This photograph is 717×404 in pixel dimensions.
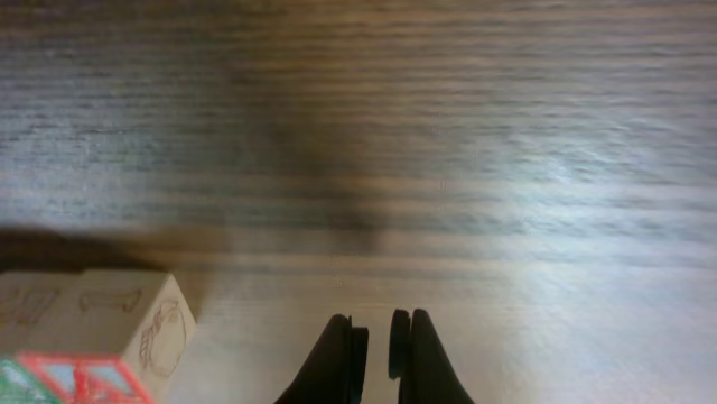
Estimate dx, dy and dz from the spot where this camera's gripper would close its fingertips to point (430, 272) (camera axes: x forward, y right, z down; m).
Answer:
(0.020, 0.024, -0.012)

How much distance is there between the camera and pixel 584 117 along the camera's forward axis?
8.2 centimetres

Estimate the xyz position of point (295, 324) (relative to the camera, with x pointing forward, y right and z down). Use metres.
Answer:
(0.135, -0.022, 0.046)

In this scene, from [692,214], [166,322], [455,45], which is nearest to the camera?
[455,45]

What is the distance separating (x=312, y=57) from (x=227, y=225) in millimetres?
55

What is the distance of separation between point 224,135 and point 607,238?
10.9cm

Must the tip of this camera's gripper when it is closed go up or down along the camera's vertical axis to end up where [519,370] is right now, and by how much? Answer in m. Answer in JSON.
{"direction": "down", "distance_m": 0.034}

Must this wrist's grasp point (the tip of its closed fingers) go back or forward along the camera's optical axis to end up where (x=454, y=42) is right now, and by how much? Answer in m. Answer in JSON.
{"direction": "back", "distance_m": 0.020}

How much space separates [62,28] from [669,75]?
0.13 m

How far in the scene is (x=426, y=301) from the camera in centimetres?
12.4

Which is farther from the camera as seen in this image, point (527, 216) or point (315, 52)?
point (527, 216)

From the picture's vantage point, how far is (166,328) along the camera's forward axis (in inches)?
4.62

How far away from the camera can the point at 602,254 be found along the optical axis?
0.11 m

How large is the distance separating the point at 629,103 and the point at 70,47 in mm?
124

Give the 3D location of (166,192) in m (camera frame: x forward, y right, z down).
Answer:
(0.101, -0.053, -0.002)

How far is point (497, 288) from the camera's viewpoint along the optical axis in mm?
118

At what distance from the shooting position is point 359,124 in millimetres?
86

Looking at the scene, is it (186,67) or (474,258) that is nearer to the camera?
(186,67)

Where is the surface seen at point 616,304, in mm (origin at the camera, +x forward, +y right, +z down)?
(120, 87, 35)

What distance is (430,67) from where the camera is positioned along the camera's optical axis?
78 mm

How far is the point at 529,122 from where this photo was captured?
0.08 m

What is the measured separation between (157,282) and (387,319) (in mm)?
79

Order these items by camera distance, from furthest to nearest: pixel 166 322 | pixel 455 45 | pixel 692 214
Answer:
pixel 166 322 > pixel 692 214 > pixel 455 45

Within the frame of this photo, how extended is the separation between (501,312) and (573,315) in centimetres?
2.5

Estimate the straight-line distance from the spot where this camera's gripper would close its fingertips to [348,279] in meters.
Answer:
0.03

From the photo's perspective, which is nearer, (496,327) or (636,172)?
(636,172)

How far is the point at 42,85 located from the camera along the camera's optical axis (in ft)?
0.28
